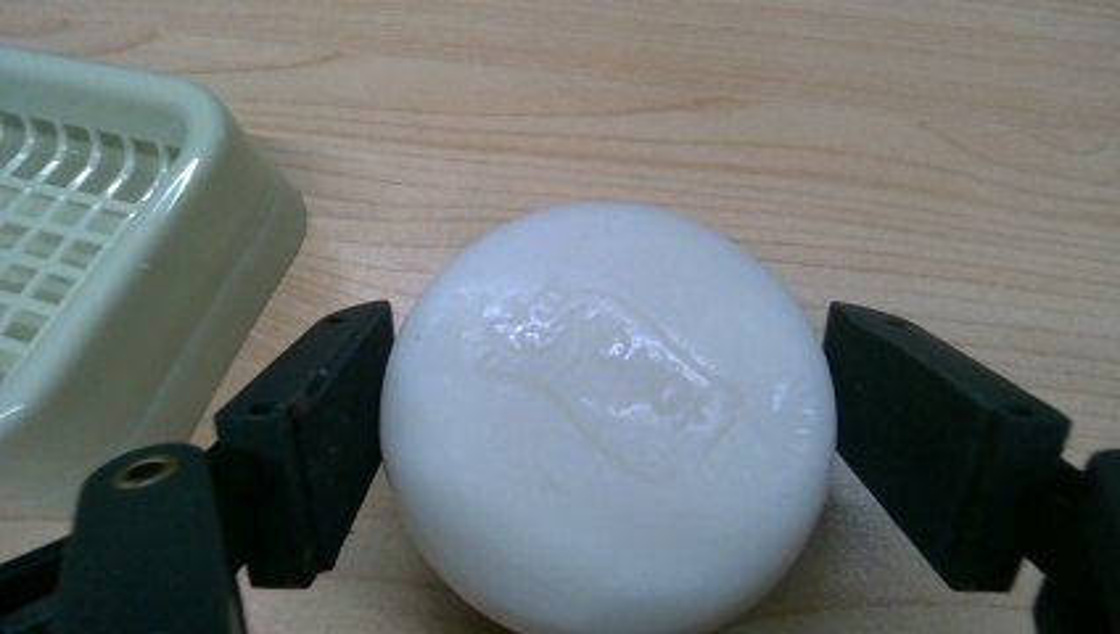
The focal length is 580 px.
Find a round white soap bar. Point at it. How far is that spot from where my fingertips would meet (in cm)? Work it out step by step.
Where the fingertips would meet: pixel (604, 350), depth ≈ 11.2 cm
Round white soap bar: pixel (608, 418), depth ≈ 7.3 cm
Forward = object depth - fingertip depth = 7.3 - 11.2 = -3.9 cm
Right of the fingertips ≈ -0.3 cm
Down from the fingertips ≈ 0.6 cm
Total distance = √(forward² + right² + down²) = √((-3.9)² + (-0.3)² + 0.6²) = 4.0 cm
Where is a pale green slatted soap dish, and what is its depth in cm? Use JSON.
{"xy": [154, 217], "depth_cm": 10.2}
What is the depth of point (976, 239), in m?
0.126
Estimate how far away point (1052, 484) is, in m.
0.062
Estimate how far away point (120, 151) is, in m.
0.132
